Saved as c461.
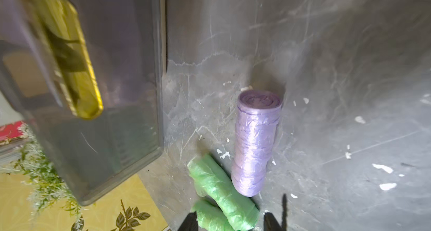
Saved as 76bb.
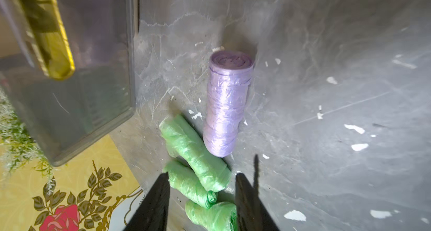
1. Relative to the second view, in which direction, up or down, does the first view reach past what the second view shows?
Up
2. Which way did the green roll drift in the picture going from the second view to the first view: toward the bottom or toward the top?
Toward the bottom
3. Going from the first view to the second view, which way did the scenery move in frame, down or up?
Up
